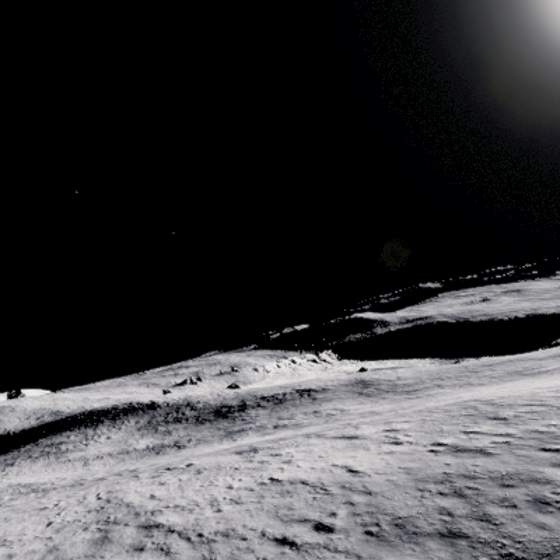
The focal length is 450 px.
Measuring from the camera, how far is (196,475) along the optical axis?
19.0 m

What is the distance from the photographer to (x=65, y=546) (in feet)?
43.7

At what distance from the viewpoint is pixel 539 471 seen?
36.4 ft

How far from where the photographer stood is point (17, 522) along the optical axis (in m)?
17.9

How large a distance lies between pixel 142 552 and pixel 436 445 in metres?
10.2

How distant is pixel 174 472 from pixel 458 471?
14.3 m

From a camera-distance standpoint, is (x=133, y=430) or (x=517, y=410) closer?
(x=517, y=410)

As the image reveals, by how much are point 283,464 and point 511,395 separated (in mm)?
15005

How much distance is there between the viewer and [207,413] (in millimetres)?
70220

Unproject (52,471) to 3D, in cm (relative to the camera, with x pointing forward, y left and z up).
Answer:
(5153, 2516, -2206)

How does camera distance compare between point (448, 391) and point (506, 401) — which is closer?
point (506, 401)

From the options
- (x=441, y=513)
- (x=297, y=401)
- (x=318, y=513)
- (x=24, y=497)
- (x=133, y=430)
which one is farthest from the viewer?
(x=133, y=430)

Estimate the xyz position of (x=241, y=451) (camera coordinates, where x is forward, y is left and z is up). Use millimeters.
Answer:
(23432, 1968, -9407)

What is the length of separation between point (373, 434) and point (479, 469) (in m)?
7.64

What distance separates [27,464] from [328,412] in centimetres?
3916

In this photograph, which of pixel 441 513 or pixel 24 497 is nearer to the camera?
pixel 441 513

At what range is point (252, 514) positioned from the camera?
1259 centimetres

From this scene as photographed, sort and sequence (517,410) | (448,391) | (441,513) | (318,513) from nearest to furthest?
(441,513)
(318,513)
(517,410)
(448,391)

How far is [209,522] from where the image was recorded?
12685 mm

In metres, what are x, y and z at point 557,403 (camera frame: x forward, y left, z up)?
(17.76, -12.19, -5.55)

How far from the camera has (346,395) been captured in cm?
5863

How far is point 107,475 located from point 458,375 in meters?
41.3

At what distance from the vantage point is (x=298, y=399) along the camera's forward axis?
2464 inches
